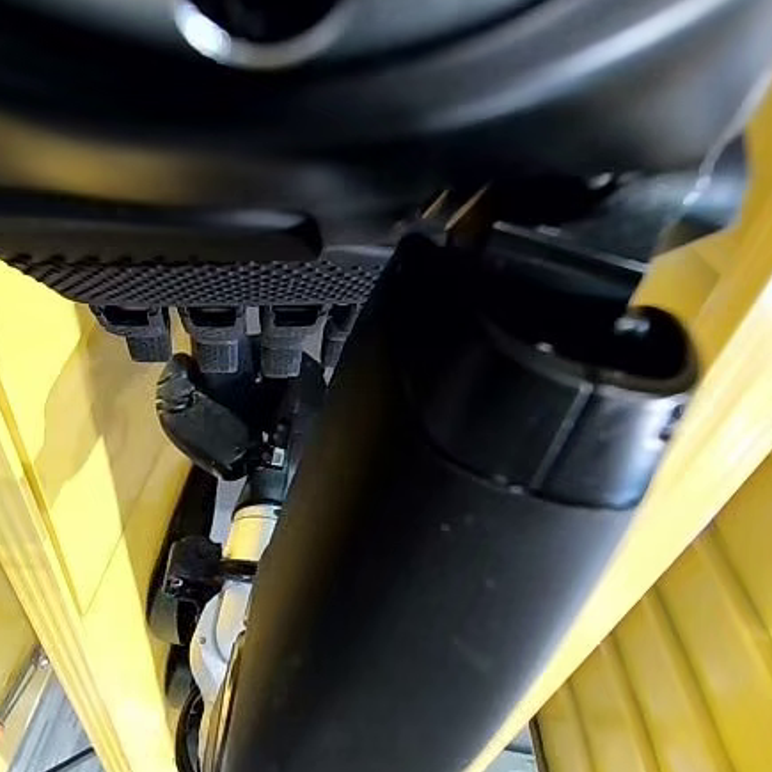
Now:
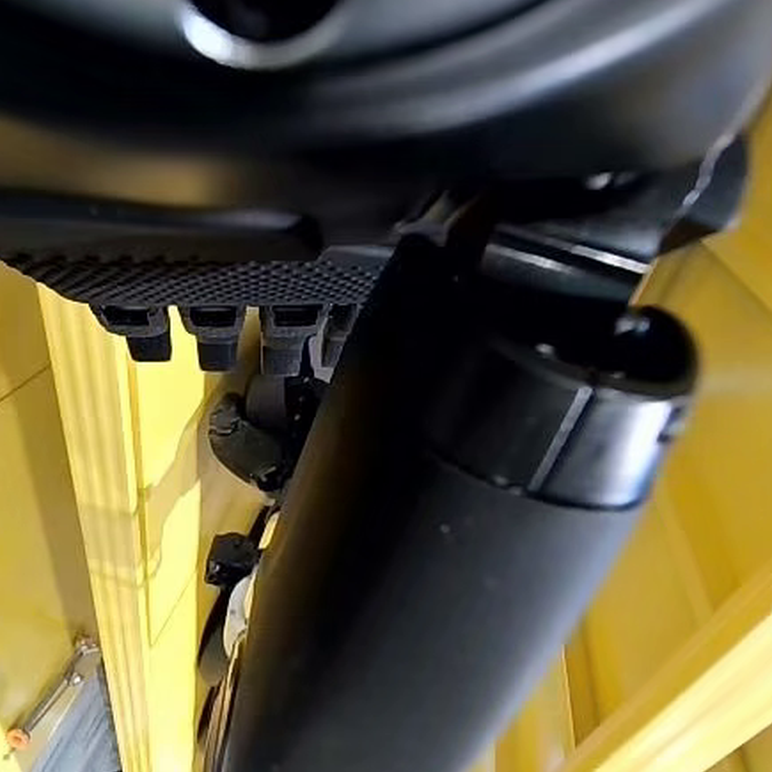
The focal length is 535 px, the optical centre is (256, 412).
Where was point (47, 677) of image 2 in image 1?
[11, 665]
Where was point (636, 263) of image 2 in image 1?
on the gripper
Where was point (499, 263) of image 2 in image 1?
on the gripper
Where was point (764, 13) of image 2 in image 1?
on the gripper
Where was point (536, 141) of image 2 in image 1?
on the gripper
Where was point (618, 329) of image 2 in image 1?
on the gripper
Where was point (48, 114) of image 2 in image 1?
on the gripper
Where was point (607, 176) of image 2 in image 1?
on the gripper
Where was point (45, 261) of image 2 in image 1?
on the gripper
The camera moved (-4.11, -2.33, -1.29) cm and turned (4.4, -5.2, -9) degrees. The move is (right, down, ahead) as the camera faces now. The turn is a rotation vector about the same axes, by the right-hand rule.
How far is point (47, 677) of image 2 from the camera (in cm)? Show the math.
In image 1: (11, 665)
Lens distortion: small
Corrected for the turn = (11, 665) rotated by (-4.4, 5.2, 9) degrees = (21, 667)
Parallax in x = 21 - 47 = -26 px
Pixels from centre = 21 - 256 = -235 px
Depth = (focal length * move right - pixels from centre * move ahead) / parallax = (535 * (-4.11) - (-235) * (-1.29)) / (-26) = (-2198.85 - 303.15) / (-26) = -2502 / (-26) = 96.2 cm
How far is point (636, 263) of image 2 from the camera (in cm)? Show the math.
In image 1: it moves with the camera, so can't triangulate
Depth by eye: about 5.2 cm
